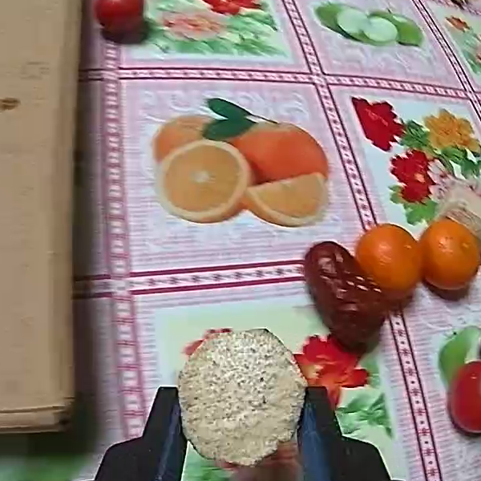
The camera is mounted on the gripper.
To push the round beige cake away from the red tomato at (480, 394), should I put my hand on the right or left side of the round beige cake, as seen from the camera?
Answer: right
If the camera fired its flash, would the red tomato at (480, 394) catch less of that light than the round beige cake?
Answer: yes
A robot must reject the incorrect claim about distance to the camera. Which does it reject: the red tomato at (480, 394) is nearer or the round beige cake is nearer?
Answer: the red tomato is nearer
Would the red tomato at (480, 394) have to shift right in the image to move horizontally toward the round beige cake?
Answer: no
